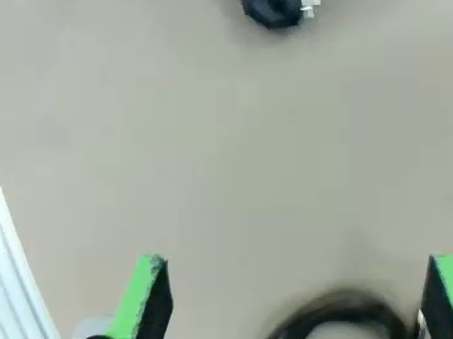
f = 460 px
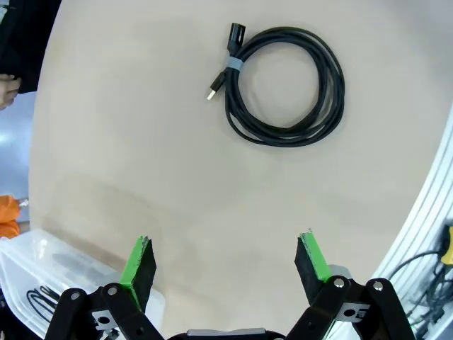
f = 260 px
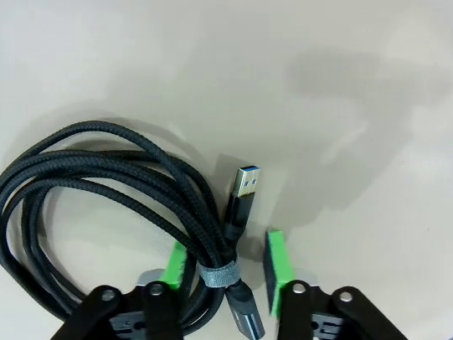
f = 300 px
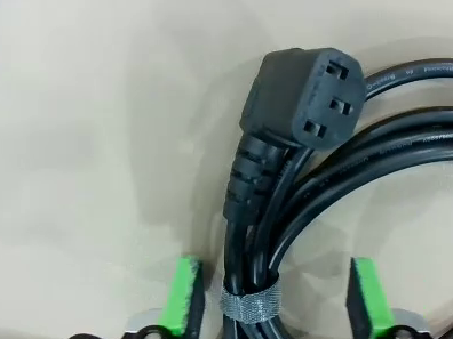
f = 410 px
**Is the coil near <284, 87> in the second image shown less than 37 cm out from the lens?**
yes

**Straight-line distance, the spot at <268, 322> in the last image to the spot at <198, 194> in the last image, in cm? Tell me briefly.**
The distance is about 5.1 cm.

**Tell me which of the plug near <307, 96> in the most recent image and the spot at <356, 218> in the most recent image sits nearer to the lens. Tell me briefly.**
That's the plug near <307, 96> in the most recent image.

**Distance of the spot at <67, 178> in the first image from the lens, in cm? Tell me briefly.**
Somewhere near 36.2 cm.

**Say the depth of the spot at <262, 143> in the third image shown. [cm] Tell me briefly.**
Somewhere near 12.9 cm.

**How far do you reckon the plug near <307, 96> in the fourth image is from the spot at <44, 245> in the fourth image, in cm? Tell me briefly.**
Roughly 11.5 cm.

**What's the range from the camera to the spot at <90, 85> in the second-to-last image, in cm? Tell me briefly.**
Looks like 11.5 cm.

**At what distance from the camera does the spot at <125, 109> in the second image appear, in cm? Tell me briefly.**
Estimated at 31.0 cm.

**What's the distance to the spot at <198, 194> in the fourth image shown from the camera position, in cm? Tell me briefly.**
The camera is 13.8 cm from the spot at <198, 194> in the fourth image shown.

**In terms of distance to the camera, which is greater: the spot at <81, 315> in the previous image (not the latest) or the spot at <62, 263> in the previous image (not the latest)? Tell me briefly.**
The spot at <62, 263> in the previous image (not the latest) sits farther back.

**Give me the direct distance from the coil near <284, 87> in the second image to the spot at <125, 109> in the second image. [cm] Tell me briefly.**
It's about 20.1 cm.

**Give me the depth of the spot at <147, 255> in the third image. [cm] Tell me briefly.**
Depth: 15.1 cm.

